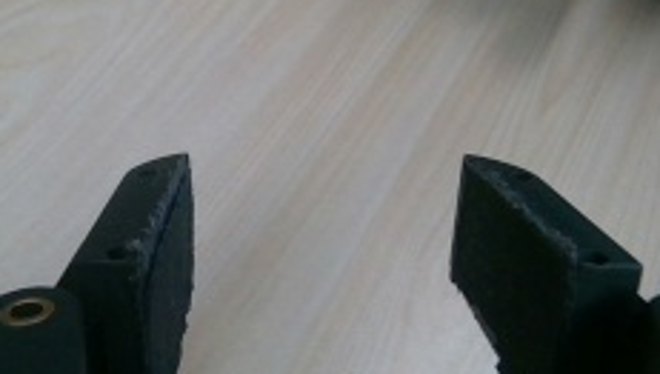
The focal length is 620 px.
farther from camera: the spot at (252,67) than the spot at (278,298)? True or false? Answer: true
Depth reading at the spot at (630,38)? (in millimetres) Reply in plain English. Answer: It's roughly 318 mm from the lens.
How far does the spot at (447,132) lie from the point of view of this shot? (in millimetres) Reply in plain English. Answer: Depth: 254 mm.
